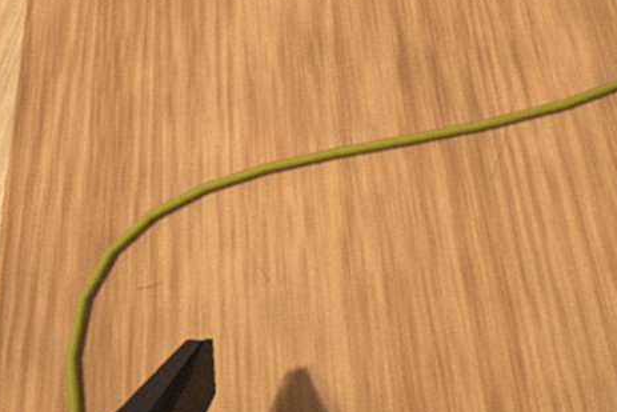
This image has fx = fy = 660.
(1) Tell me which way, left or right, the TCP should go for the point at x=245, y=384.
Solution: left
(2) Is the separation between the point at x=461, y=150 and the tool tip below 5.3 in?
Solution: yes
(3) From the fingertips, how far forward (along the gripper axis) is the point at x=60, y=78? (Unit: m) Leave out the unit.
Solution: 0.084
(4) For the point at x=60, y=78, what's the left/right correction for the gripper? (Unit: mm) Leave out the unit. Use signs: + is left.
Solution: 128
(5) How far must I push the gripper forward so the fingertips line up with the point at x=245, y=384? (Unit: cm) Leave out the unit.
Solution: 2.3
